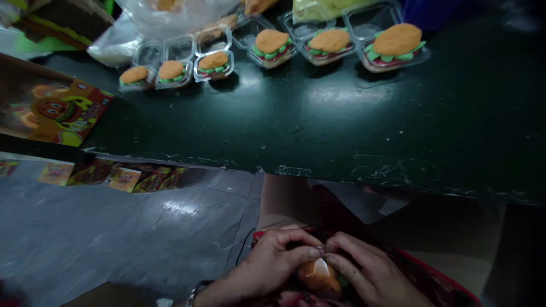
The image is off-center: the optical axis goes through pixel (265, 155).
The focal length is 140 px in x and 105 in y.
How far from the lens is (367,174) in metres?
0.190

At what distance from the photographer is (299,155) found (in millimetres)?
218

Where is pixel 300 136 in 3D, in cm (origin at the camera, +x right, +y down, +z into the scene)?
(5.8, -4.2, 22.6)

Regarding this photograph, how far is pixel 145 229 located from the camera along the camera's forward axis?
107.9 cm

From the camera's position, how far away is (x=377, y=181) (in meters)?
0.186

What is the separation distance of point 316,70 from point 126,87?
41.3 cm

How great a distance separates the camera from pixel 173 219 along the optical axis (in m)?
1.051

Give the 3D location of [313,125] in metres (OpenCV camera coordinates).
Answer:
(0.081, -0.066, 0.225)

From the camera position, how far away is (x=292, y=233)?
0.194m

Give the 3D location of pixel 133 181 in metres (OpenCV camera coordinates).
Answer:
(-0.808, 0.213, 0.829)

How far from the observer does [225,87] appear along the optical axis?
1.031 feet

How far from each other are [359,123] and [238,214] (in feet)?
3.296

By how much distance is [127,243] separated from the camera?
42.80 inches

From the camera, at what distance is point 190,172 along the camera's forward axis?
1148 mm

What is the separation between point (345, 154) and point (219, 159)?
0.680ft

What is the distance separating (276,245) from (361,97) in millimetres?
320
